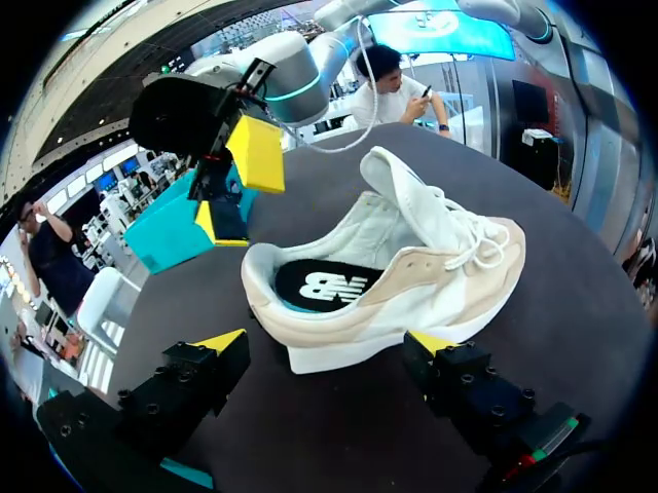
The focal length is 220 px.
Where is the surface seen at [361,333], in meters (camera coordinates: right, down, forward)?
(0.024, 0.056, 0.141)

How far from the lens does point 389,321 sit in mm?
137

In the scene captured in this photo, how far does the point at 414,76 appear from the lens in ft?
8.24

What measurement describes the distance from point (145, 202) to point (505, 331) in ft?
20.79

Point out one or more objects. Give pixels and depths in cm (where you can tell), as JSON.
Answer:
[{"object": "teal shoebox", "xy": [166, 234], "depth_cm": 37.7}, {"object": "dark desk", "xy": [576, 350]}, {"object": "white-and-beige shoe", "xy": [411, 271], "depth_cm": 12.3}]

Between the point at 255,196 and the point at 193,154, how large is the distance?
1.474ft

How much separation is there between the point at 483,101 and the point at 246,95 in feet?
6.71

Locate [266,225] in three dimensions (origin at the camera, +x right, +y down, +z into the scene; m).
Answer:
(-0.122, -0.053, 0.429)

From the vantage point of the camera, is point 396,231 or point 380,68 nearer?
point 396,231

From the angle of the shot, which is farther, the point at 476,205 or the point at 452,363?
the point at 476,205

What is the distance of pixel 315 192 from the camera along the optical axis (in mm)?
479

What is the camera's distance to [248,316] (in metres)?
0.26

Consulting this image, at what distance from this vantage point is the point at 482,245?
13.9 cm

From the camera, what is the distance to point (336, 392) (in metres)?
0.17

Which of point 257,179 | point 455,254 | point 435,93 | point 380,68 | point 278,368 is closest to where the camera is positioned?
point 257,179

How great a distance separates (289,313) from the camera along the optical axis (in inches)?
5.52

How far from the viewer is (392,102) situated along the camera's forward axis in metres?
0.91

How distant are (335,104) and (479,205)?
198.7 centimetres
